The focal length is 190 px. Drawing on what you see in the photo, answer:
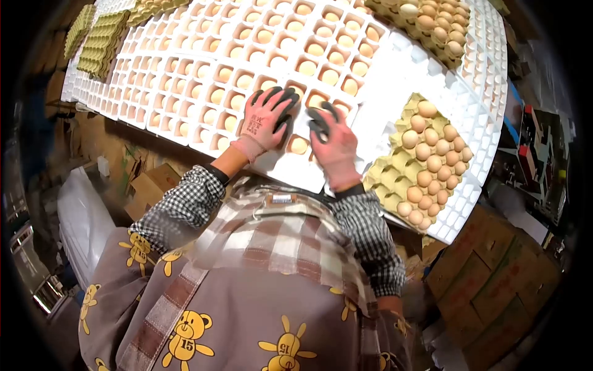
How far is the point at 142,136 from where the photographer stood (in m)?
1.733

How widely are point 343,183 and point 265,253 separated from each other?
0.686 ft

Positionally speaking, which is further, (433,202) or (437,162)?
(433,202)

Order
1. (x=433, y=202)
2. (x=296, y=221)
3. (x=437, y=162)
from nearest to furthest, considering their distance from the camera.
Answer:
(x=296, y=221) → (x=437, y=162) → (x=433, y=202)

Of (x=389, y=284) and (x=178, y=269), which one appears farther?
(x=389, y=284)

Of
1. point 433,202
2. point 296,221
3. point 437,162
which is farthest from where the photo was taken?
point 433,202

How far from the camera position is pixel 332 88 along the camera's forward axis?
38.1 centimetres

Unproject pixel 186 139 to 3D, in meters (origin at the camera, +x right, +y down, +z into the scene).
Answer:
(-0.278, -0.122, 0.433)

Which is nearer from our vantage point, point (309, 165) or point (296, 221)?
point (296, 221)

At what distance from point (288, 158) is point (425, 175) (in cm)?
34.4

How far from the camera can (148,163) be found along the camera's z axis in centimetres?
127.5

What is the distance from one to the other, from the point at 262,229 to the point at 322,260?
0.073 m

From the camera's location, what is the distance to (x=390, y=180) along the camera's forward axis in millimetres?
409

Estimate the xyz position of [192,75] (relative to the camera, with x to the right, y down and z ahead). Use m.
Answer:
(-0.261, -0.286, 0.381)

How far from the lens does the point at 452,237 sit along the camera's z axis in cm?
47.7

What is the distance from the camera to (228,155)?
0.350 m

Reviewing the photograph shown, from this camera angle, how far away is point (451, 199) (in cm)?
43.3

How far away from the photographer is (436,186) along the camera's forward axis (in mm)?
391

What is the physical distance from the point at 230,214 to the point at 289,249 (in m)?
0.102

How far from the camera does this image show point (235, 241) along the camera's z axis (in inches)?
7.04

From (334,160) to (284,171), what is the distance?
0.498ft

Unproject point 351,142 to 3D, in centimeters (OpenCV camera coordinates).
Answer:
(10.6, -7.7, 32.3)

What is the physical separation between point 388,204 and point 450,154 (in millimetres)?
222
